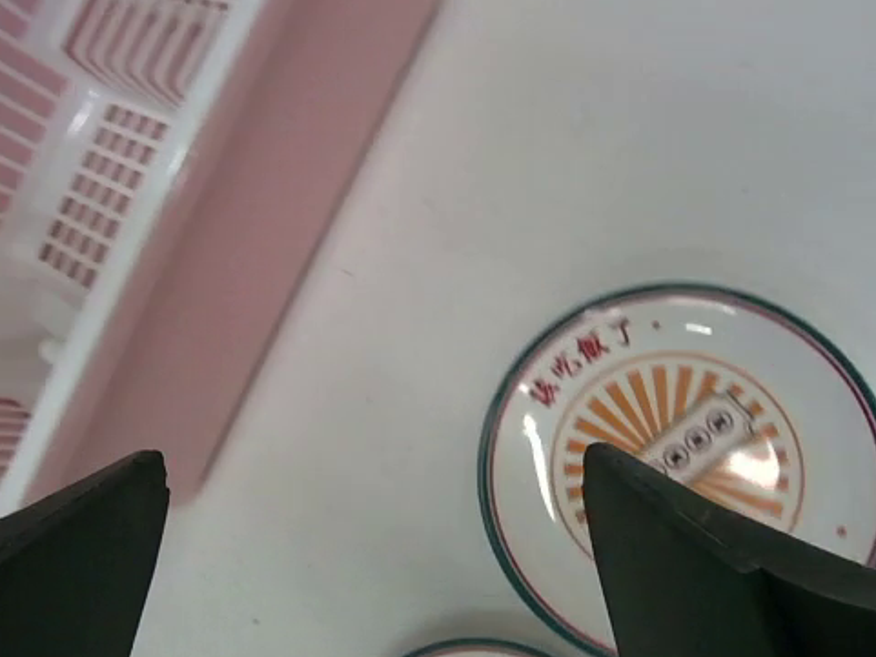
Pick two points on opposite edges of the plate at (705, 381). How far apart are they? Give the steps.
True size ~ 17.8 cm
Edge pixels: (486, 523), (864, 386)
Apparent size = sqrt((864 - 486)**2 + (523 - 386)**2) = 402 px
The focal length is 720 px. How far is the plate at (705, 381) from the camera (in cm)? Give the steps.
Depth = focal length * true size / apparent size = 720 * 17.8 / 402 = 31.9 cm
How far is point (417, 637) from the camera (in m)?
0.378
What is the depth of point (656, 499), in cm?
10.9
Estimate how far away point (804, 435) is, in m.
0.316
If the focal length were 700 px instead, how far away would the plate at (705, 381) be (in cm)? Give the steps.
Depth = focal length * true size / apparent size = 700 * 17.8 / 402 = 31.0 cm
